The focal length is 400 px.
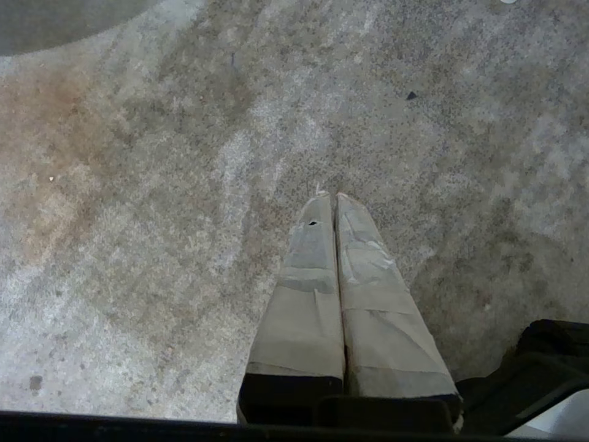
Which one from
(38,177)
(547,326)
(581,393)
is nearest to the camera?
(581,393)

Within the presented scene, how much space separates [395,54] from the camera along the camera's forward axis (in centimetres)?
55.6

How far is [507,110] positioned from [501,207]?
136mm

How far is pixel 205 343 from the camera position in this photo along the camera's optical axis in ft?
1.885

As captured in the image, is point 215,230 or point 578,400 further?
point 215,230

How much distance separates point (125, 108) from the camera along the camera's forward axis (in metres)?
0.566

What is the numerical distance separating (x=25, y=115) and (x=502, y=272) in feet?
2.363

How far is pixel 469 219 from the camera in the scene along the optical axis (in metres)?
0.562

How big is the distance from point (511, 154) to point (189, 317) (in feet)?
1.685

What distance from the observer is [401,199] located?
22.14 inches

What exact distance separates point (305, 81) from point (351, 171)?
0.141 m

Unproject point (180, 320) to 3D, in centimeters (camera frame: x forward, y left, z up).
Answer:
(57.3, 16.6, -14.6)

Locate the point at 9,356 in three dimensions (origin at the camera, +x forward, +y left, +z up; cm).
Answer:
(57.9, 42.3, -20.2)

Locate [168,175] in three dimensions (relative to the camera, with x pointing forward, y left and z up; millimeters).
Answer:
(567, 181, 65)

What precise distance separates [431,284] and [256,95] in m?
0.367

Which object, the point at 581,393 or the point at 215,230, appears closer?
the point at 581,393

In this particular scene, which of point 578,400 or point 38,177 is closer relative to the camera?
point 578,400

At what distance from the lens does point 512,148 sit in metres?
0.557

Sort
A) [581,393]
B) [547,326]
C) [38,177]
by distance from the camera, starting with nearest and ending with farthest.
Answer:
[581,393], [547,326], [38,177]

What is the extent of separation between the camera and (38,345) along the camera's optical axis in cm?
57.8

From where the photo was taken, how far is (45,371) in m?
0.579

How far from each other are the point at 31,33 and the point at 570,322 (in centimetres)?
83.8

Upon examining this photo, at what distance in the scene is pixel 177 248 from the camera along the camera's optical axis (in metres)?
0.570
